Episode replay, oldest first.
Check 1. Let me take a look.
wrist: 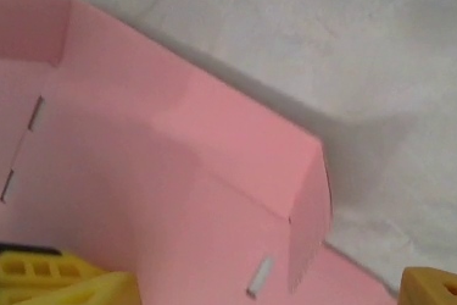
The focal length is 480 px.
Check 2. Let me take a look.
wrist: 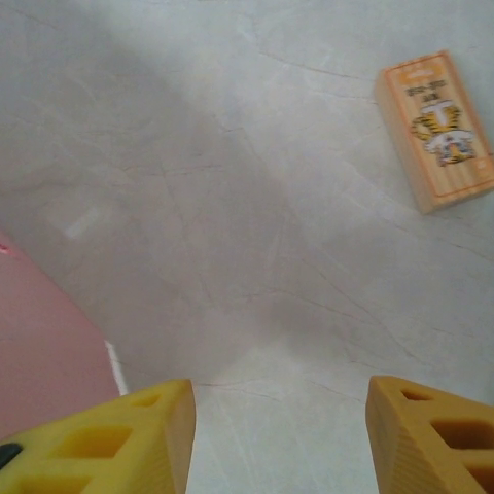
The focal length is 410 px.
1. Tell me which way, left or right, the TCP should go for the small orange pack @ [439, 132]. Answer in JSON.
{"result": "right"}
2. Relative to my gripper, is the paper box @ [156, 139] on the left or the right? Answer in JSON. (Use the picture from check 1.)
{"result": "left"}
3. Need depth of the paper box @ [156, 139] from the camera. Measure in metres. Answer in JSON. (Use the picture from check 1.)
{"result_m": 0.224}
